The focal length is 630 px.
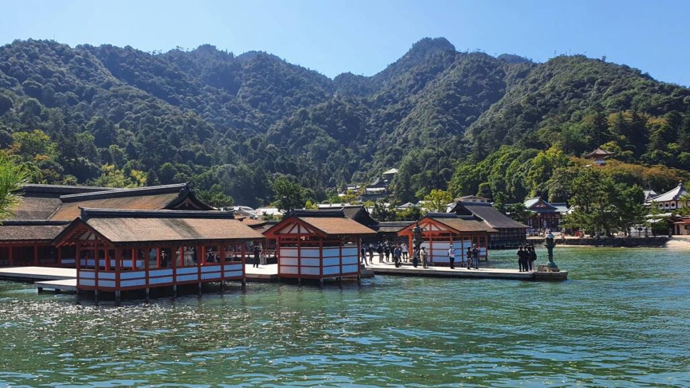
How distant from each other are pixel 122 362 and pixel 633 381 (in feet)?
43.0

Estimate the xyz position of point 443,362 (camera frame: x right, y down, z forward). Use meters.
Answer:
(2.65, 4.53, 16.95)

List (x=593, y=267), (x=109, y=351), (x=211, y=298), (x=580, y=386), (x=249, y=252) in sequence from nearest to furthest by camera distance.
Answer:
(x=580, y=386) → (x=109, y=351) → (x=211, y=298) → (x=593, y=267) → (x=249, y=252)

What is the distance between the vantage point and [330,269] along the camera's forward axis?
117ft

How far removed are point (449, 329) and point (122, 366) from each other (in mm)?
10746

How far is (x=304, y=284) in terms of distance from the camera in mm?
35594

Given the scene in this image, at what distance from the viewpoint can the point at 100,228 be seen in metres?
28.1

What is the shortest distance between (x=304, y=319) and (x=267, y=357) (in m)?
6.23

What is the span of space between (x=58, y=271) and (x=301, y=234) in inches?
642

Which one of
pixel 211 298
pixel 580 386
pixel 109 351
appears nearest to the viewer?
pixel 580 386

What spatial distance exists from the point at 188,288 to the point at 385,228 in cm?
4259

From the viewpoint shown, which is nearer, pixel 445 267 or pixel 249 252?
pixel 445 267

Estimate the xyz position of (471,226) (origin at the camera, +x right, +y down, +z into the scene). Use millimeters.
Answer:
(9503, 2458, 47500)

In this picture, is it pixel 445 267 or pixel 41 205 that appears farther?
pixel 41 205

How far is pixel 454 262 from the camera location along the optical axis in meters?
45.6

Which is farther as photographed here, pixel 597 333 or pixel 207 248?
pixel 207 248

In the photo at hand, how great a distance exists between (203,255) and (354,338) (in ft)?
53.4

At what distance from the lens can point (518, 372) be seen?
1591 cm

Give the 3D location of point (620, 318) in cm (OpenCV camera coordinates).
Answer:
(1039, 469, 2383)

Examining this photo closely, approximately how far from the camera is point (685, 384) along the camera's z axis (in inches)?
576

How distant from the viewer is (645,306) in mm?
26969

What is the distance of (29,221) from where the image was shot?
4562 cm

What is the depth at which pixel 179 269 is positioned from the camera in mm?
31281
